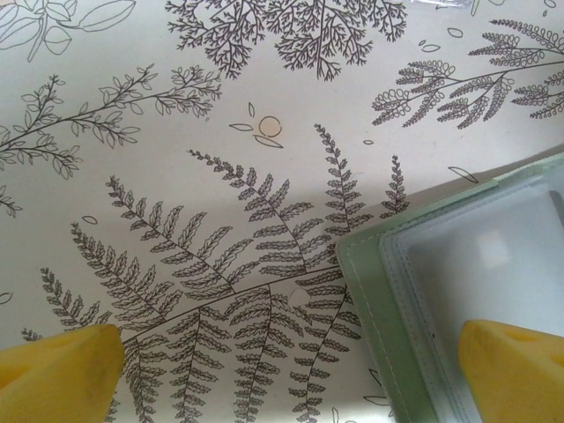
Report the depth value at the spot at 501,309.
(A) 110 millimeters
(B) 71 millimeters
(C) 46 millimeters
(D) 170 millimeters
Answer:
A
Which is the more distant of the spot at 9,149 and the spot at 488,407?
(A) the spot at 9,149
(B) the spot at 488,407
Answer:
A
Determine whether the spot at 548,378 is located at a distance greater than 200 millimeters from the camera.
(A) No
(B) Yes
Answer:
A
